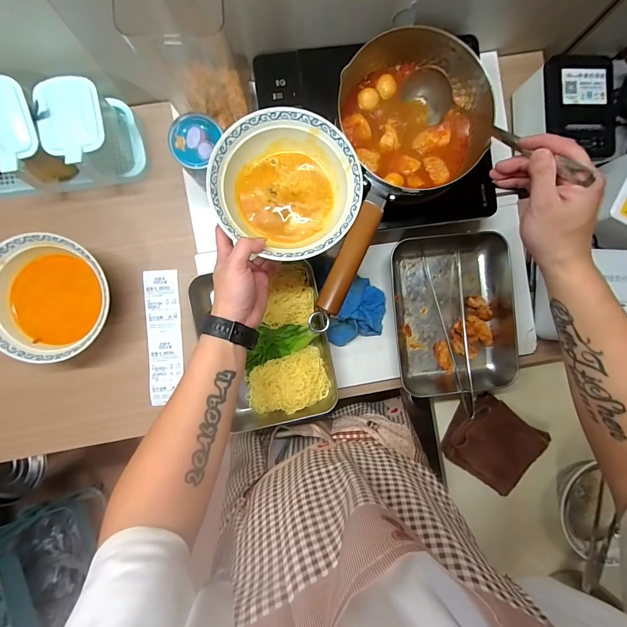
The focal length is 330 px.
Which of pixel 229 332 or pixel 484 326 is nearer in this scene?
pixel 229 332

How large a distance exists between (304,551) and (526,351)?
1.732ft

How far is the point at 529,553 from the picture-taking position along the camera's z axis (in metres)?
0.64

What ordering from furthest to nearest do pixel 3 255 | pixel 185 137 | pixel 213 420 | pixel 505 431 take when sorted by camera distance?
pixel 505 431, pixel 3 255, pixel 185 137, pixel 213 420

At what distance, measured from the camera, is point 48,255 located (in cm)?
51.8

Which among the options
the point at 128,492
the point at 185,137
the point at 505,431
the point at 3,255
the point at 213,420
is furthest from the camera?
the point at 505,431

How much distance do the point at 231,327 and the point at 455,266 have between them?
400 mm

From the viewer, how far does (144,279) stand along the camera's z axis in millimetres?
560

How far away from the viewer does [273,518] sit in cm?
32.8

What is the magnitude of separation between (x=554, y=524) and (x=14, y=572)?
55.67 inches

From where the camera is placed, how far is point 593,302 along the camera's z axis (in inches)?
12.64

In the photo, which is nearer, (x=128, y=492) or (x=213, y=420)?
(x=128, y=492)

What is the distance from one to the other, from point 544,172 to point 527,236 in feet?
0.21

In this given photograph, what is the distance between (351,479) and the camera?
1.077 feet

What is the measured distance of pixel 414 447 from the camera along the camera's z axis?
1.830 ft

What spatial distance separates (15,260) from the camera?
50.6 cm

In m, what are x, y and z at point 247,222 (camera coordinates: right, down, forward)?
(-0.085, -0.119, 0.433)

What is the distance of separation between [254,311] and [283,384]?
15.9 cm

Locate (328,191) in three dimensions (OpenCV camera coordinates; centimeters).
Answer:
(2.2, -16.5, 44.5)

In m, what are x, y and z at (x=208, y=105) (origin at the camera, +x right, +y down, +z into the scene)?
(-0.154, -0.304, 0.487)

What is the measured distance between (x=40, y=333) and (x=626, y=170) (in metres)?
0.96

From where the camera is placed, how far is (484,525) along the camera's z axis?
687 mm

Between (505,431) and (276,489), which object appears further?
(505,431)
